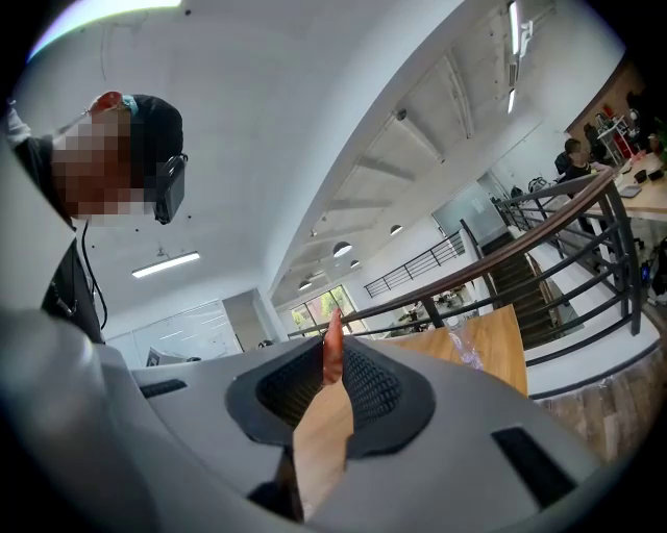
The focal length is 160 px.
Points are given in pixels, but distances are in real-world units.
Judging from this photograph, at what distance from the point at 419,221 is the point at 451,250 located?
1.66 m

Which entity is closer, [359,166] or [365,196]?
[359,166]

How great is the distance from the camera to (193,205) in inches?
80.35

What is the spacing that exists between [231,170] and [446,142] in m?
5.54

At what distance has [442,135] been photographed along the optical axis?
3.14 metres

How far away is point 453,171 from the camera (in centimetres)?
416.7

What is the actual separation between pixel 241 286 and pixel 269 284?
2.171 feet

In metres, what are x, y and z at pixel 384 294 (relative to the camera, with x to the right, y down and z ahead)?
(2.385, 1.620, 7.374)

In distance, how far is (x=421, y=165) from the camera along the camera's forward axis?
14.070 ft

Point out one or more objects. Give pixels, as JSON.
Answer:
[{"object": "shrimp", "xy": [331, 349]}]

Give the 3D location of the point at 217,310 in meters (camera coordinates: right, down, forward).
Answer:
(-2.414, 1.029, 2.720)

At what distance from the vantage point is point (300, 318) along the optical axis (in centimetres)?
652.0

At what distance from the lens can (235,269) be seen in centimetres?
323.5

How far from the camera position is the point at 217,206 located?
2.37 metres

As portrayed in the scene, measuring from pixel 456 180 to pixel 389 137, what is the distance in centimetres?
324.0

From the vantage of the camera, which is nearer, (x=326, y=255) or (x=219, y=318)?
(x=219, y=318)

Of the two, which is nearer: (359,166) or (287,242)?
(287,242)

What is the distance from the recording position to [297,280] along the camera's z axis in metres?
6.26
